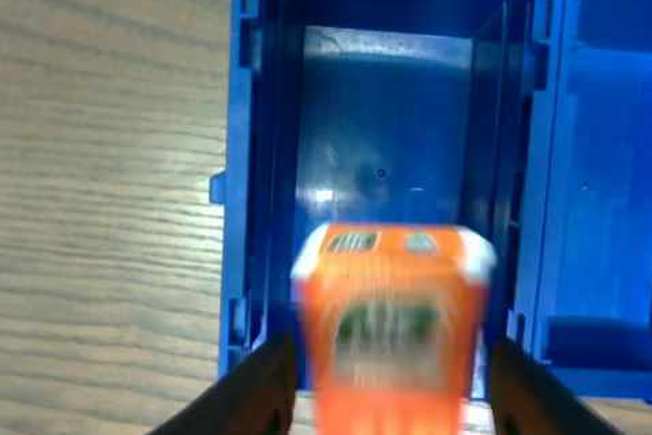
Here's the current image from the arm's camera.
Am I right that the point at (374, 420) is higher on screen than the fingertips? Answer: no
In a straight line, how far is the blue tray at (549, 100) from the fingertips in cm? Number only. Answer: 8.5
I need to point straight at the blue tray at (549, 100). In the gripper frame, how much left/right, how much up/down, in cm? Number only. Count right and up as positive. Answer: (4.4, 4.3)
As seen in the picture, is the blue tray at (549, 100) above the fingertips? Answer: yes
